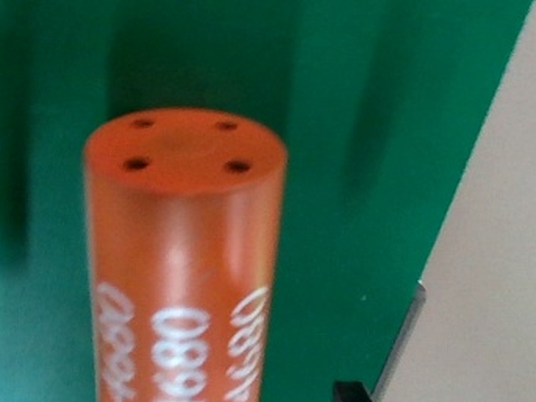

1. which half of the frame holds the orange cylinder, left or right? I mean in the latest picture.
left
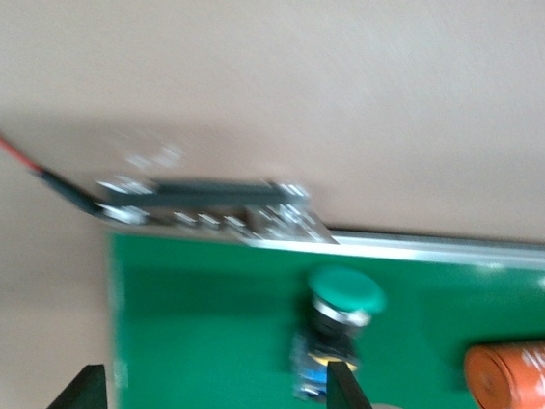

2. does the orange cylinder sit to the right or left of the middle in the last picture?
right
